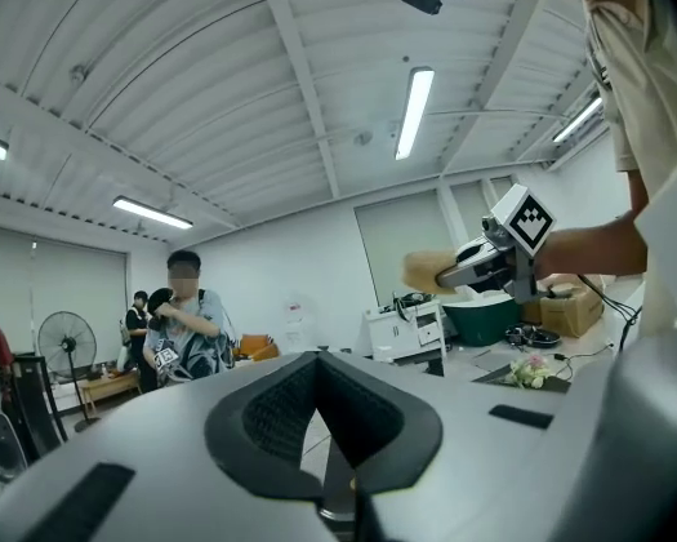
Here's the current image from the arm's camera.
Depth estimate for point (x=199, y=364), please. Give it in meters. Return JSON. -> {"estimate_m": 0.84}
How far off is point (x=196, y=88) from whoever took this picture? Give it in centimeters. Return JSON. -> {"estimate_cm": 89}
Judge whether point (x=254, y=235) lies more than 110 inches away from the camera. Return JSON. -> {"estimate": true}
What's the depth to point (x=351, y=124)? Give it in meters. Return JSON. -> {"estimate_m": 1.83}
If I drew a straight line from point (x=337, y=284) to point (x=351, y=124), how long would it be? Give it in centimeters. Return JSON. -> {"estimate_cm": 232}
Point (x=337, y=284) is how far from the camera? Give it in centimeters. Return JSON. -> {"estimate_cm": 323}
